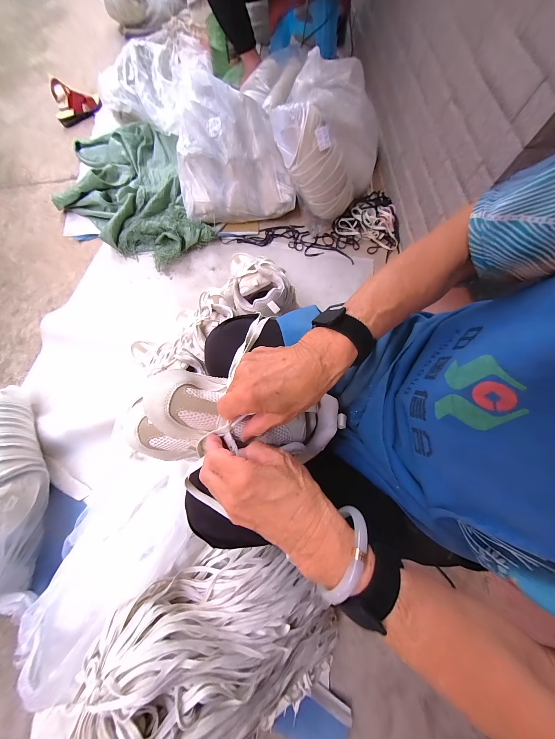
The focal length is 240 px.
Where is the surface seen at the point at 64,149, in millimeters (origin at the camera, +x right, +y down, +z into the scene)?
(-1000, -1034, 1132)

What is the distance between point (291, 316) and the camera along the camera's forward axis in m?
0.361

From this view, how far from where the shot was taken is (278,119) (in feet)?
2.661

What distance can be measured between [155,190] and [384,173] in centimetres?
96.3

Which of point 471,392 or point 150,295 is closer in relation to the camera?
point 471,392

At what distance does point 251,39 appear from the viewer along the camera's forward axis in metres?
1.085

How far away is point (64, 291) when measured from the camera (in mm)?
892

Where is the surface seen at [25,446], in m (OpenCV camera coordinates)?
(-0.665, 0.205, 0.638)

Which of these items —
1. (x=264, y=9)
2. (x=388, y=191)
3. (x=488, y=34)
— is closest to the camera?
(x=488, y=34)

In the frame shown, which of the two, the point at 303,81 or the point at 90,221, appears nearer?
the point at 303,81

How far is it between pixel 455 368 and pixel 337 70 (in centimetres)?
111.3

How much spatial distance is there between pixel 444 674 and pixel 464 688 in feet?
0.040

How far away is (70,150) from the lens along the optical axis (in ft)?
3.682

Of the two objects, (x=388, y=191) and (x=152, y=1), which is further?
(x=152, y=1)

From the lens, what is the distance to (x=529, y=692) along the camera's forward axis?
0.496 ft

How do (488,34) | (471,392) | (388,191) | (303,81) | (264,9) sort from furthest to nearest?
(264,9), (388,191), (303,81), (488,34), (471,392)

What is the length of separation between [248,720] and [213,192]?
4.167ft

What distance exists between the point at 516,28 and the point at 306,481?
928 millimetres

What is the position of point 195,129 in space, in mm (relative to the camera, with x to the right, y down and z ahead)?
(-279, -821, 824)

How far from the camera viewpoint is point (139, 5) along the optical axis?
1.423m

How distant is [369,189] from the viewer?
1.020m

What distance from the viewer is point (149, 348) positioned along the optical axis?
25.60 inches

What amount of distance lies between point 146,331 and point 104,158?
92.7 centimetres
